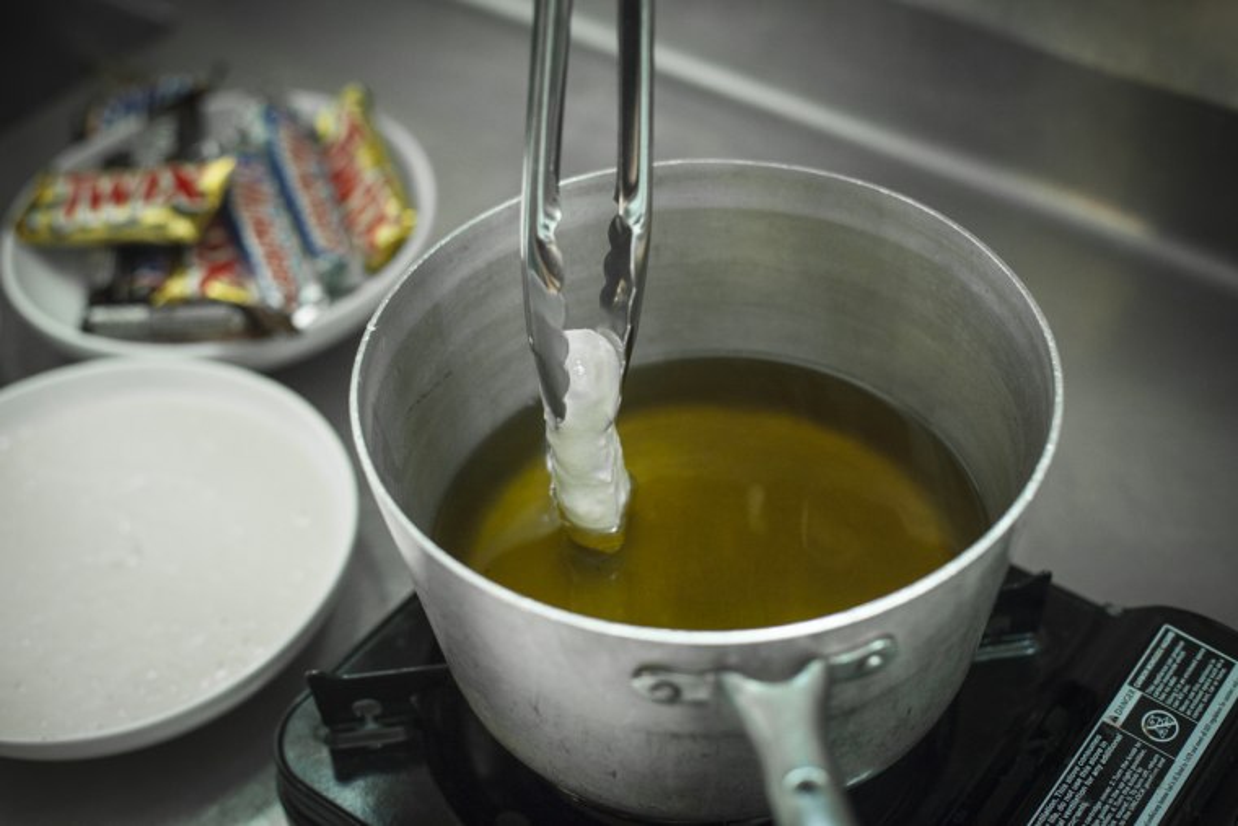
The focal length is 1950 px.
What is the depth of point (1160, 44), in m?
0.79
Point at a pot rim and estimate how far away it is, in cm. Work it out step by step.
Position in the image: (730, 632)
Endpoints: (364, 466), (1058, 442)
Size in the image = √((1058 − 364)² + (466 − 442)²) = 694 px
Actual size ≈ 17.6 cm
Distance = focal length × actual size / size in the image = 1950 × 17.6 / 694 = 49.5 cm
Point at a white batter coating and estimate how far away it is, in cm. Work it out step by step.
Position in the image: (588, 439)
Endpoints: (588, 329), (590, 543)
Size in the image = √((590 − 588)² + (543 − 329)²) = 214 px
Actual size ≈ 6.6 cm
Distance = focal length × actual size / size in the image = 1950 × 6.6 / 214 = 60.1 cm
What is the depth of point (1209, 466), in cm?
74.2
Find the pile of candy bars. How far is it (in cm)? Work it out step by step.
Position in the image: (225, 215)
Endpoints: (17, 232), (408, 199)
Size in the image = √((408 − 17)² + (232 − 199)²) = 392 px
Actual size ≈ 17.2 cm
Distance = focal length × actual size / size in the image = 1950 × 17.2 / 392 = 85.6 cm
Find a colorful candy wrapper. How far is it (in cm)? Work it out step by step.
Position in the image: (126, 204)
Endpoints: (18, 219), (225, 191)
Size in the image = √((225 − 18)² + (219 − 191)²) = 209 px
Actual size ≈ 9.1 cm
Distance = focal length × actual size / size in the image = 1950 × 9.1 / 209 = 84.9 cm
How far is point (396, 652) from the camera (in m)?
0.64
